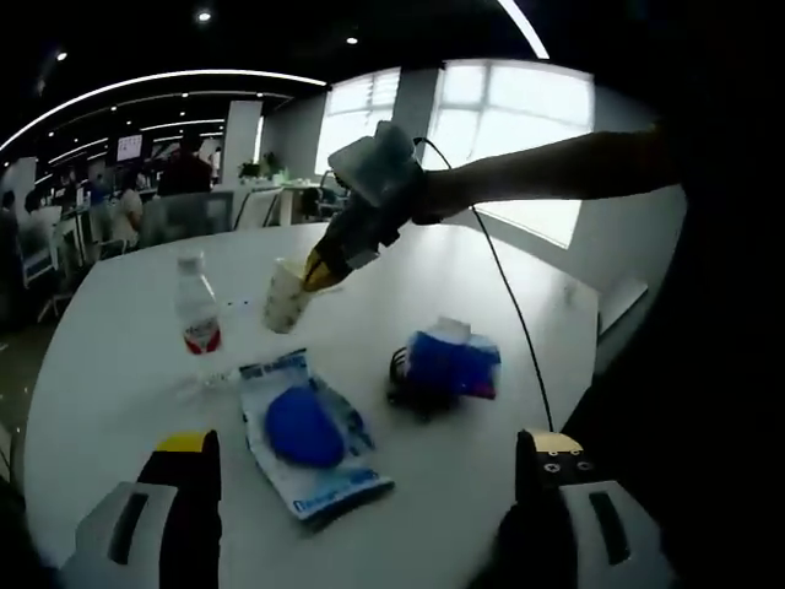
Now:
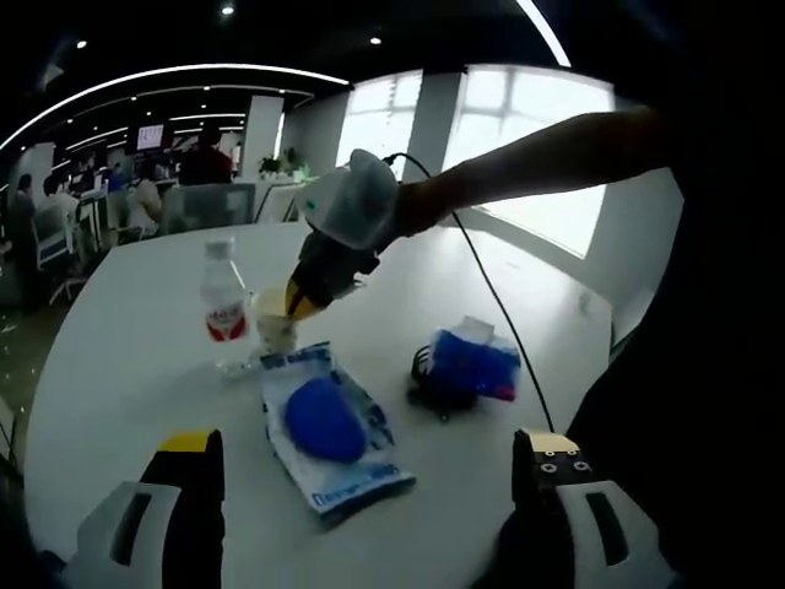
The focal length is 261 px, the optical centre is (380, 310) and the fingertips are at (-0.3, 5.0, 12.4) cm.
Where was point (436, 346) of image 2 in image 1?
[412, 348]
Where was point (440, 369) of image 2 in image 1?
[418, 371]
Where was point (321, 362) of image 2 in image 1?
[299, 369]
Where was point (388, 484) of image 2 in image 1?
[367, 488]
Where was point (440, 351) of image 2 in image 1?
[417, 353]
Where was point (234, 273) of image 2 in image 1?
[206, 287]
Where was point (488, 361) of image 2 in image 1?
[467, 360]
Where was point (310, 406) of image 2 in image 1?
[290, 414]
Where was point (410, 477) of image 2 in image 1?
[388, 482]
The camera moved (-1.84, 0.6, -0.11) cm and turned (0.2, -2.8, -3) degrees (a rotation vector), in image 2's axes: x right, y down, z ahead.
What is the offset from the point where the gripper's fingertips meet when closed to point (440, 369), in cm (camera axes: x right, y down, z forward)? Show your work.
Match in image 1: (418, 371)
Lens distortion: too large to triangulate
Estimated depth ~ 32.3 cm
Right of the camera ~ 7.8 cm
Down from the camera ~ 7.6 cm
Offset = (right, down, depth) - fingertips = (7.8, 7.6, 32.3) - (-0.3, 5.0, 12.4) = (8.1, 2.6, 19.9) cm
If I closed now, would that point be between the fingertips? no
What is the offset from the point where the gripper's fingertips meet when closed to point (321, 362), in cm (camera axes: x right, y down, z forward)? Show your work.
Match in image 1: (299, 369)
Lens distortion: too large to triangulate
Estimated depth ~ 32.4 cm
Right of the camera ~ -7.5 cm
Down from the camera ~ 6.7 cm
Offset = (right, down, depth) - fingertips = (-7.5, 6.7, 32.4) - (-0.3, 5.0, 12.4) = (-7.2, 1.7, 20.0) cm
If I closed now, would that point be between the fingertips? no
